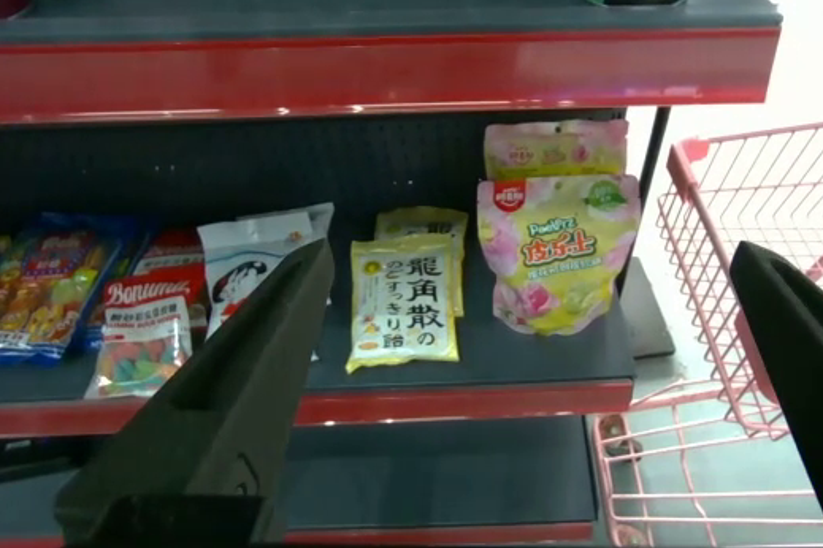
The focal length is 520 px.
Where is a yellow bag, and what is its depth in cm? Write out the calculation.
Position in the image: (401, 268)
Edge pixels: (353, 305), (451, 301)
Size in the image = √((451 - 353)² + (305 - 301)²) = 98 px
Actual size ≈ 12.1 cm
Distance = focal length × actual size / size in the image = 520 × 12.1 / 98 = 64.2 cm
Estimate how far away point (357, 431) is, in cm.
96.8
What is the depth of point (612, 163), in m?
0.581
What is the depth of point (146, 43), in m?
0.264
